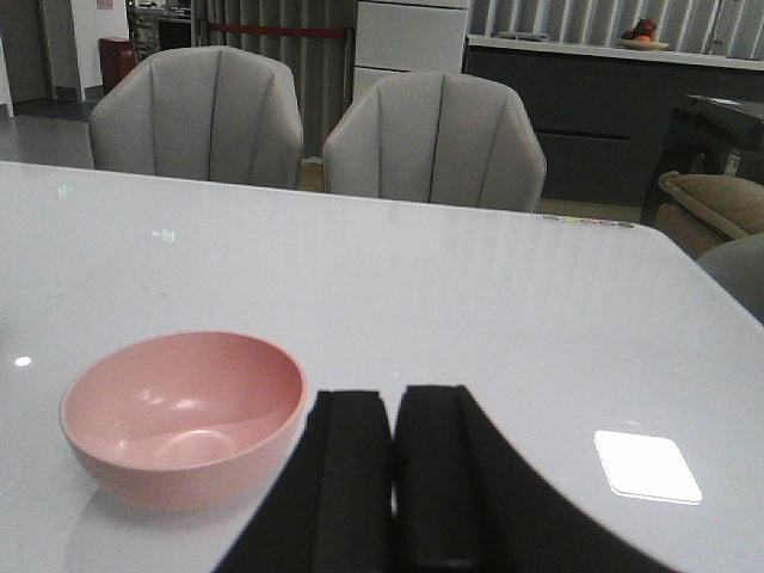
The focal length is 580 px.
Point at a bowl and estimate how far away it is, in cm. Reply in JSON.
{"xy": [179, 420], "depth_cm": 38.6}
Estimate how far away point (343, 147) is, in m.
1.19
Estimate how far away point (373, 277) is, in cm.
65.2
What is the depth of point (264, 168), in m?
1.26
